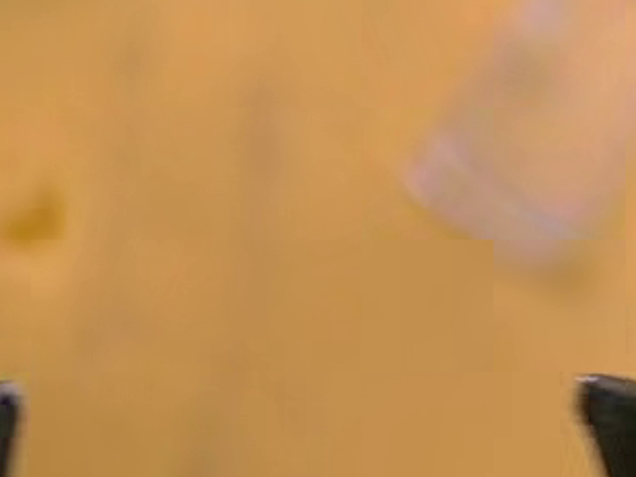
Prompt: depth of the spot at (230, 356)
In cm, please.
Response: Its depth is about 16.4 cm.

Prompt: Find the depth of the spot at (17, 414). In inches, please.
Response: It's 3.9 in away.

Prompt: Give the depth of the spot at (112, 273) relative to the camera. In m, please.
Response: 0.168 m or so.

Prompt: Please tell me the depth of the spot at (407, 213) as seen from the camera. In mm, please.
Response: Depth: 187 mm.

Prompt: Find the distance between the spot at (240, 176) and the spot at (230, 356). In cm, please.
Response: I'd say 4.3 cm.

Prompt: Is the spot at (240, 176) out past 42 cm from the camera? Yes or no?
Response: no

